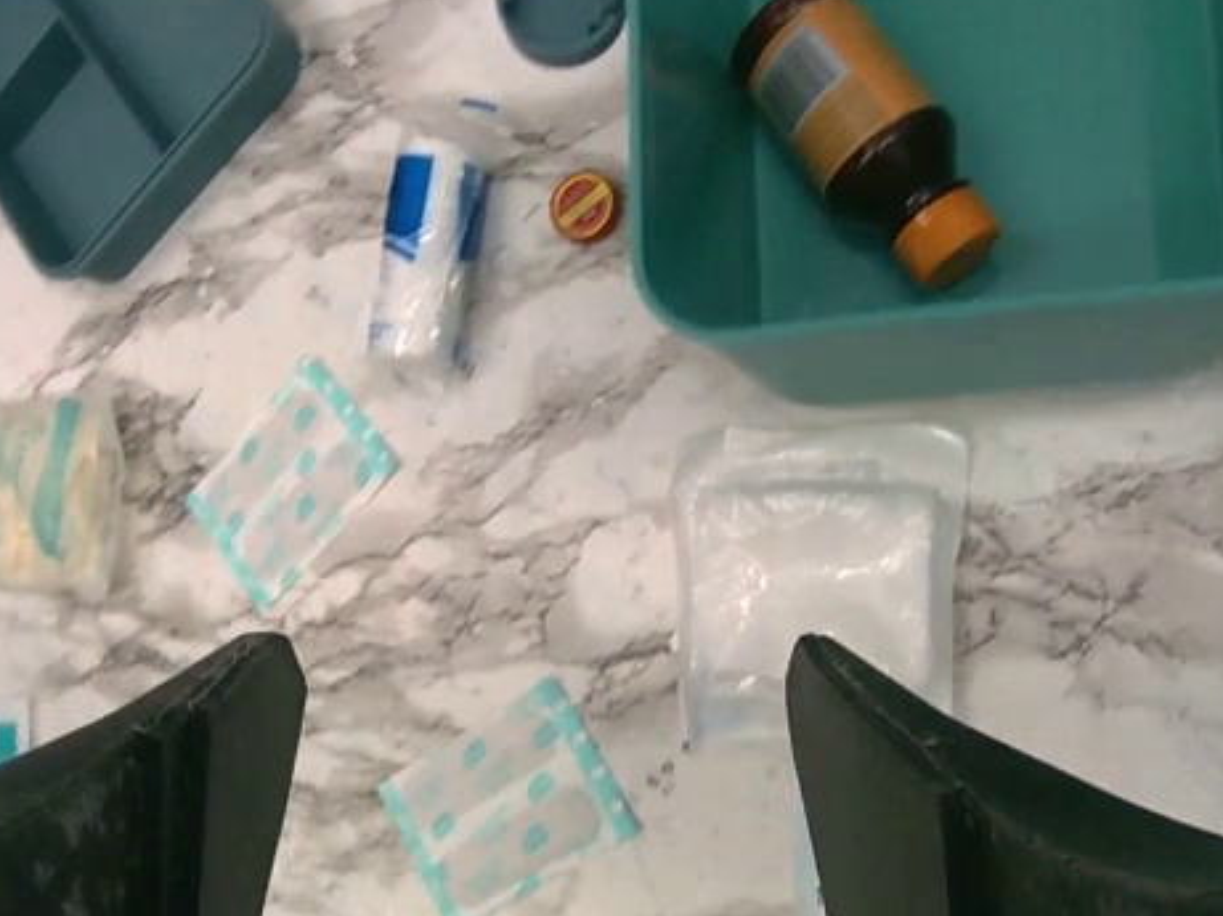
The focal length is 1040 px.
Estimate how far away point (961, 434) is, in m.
0.338
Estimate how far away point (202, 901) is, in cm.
11.2
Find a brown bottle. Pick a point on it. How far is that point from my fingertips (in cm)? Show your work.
Where the fingertips would meet: pixel (537, 659), depth ≈ 14.9 cm
Brown bottle: pixel (868, 131), depth ≈ 30.8 cm
Ahead = object depth - fingertip depth = 30.8 - 14.9 = 15.9 cm
Right of the fingertips ≈ 9.2 cm
Down from the fingertips ≈ -13.6 cm
Straight-line distance = √(ahead² + right² + down²) = √(15.9² + 9.2² + (-13.6)²) = 22.9 cm
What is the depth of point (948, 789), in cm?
8.7
